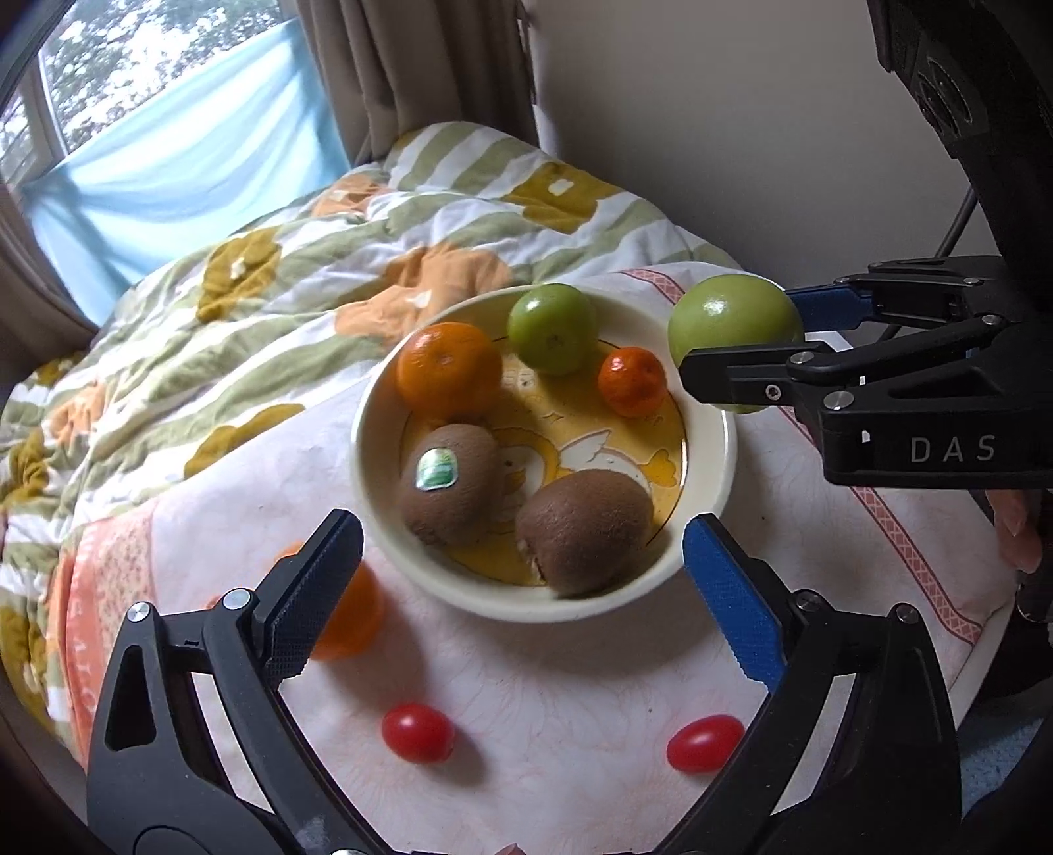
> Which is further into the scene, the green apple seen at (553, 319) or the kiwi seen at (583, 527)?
I think the green apple.
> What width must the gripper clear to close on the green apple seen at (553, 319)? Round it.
5 cm or so.
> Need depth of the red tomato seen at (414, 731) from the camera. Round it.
Somewhere near 12 cm.
